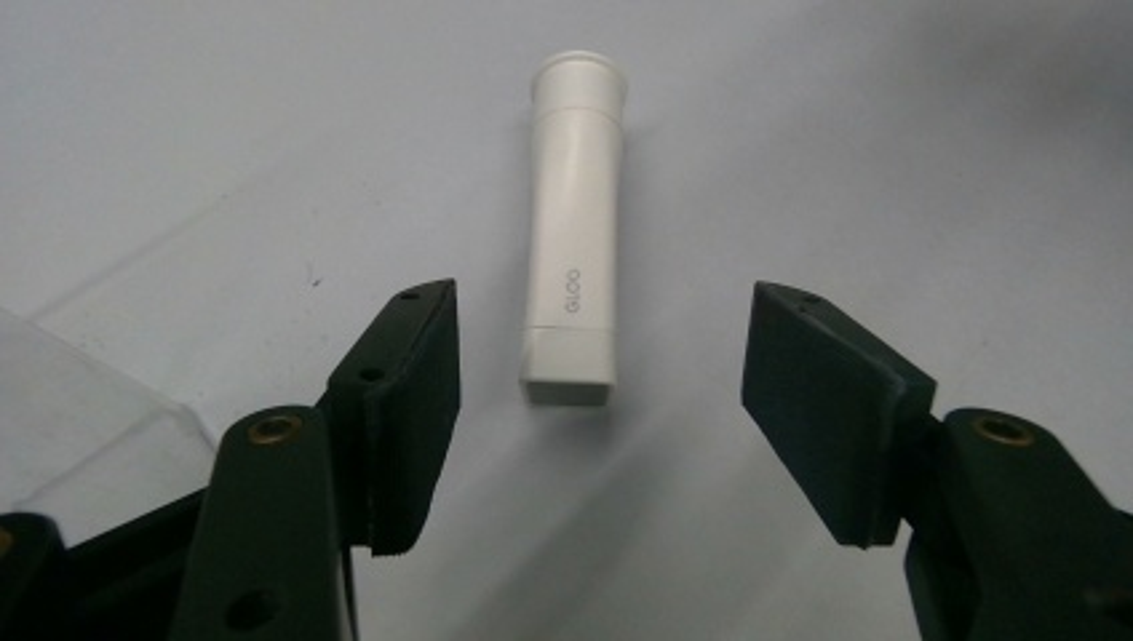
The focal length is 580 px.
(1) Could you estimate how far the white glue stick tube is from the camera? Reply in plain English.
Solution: Along the camera's viewing axis, the white glue stick tube is 11.7 centimetres out.
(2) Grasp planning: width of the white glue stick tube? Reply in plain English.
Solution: Side to side, the width of the white glue stick tube is about 1.9 centimetres.
